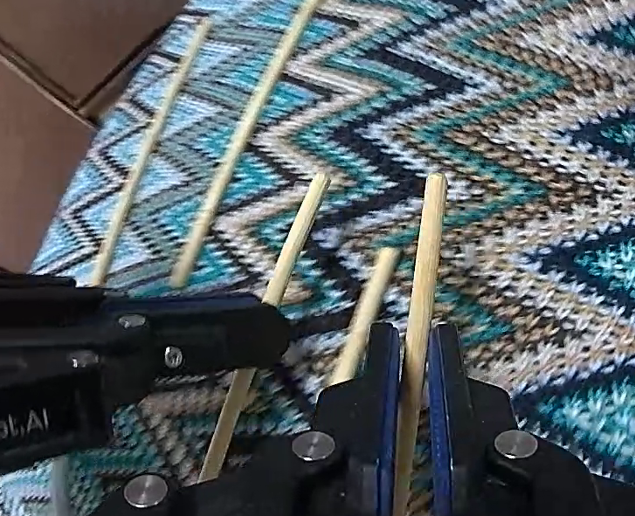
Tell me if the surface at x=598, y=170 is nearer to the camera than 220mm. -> Yes.
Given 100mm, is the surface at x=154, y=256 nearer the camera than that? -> No.
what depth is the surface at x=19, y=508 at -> 231mm.
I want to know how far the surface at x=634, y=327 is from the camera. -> 116mm.
